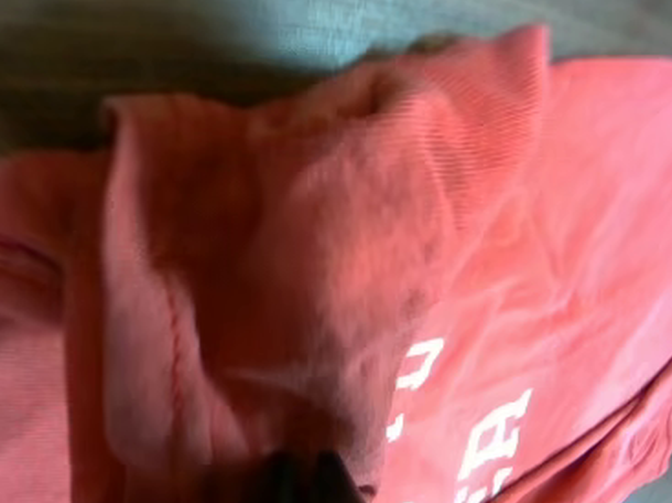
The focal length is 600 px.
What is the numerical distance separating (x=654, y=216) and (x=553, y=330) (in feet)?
0.358

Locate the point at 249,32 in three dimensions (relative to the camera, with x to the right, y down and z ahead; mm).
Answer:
(-18, -45, 122)

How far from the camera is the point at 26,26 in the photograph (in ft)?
0.304

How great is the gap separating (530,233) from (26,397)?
0.625ft

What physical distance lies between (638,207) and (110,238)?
296 millimetres

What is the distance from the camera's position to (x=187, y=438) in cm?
9.8

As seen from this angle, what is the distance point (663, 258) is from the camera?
384 millimetres

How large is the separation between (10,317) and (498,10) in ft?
0.507

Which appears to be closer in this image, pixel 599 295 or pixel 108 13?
pixel 108 13

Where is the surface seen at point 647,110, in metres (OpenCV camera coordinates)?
(0.146, -0.066, 0.287)

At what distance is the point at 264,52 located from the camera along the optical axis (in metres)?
0.126

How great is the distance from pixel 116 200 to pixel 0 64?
27 mm

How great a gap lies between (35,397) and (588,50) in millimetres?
216

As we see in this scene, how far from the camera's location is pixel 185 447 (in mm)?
97

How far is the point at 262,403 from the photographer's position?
0.338ft

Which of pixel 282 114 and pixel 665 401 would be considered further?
pixel 665 401

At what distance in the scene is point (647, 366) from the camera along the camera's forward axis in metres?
0.437

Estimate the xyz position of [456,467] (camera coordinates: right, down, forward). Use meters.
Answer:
(0.053, 0.095, 0.260)

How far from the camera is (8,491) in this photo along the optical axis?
0.116 meters

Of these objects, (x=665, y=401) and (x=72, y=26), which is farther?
(x=665, y=401)

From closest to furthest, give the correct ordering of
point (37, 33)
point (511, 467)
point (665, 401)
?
point (37, 33)
point (511, 467)
point (665, 401)

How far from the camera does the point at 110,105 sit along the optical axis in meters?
0.105

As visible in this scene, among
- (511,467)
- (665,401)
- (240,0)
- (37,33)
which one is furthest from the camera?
(665,401)
